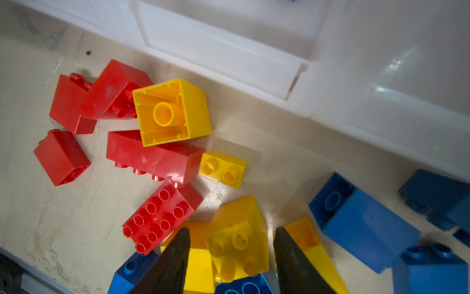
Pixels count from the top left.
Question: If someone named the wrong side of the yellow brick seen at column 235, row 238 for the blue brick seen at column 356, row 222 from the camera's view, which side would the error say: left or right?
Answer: left

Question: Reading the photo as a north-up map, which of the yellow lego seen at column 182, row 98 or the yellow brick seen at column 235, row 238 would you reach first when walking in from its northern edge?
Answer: the yellow lego

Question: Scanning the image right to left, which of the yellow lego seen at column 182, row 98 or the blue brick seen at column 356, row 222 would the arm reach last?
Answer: the yellow lego

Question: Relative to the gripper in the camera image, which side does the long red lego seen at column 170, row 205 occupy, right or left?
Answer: left

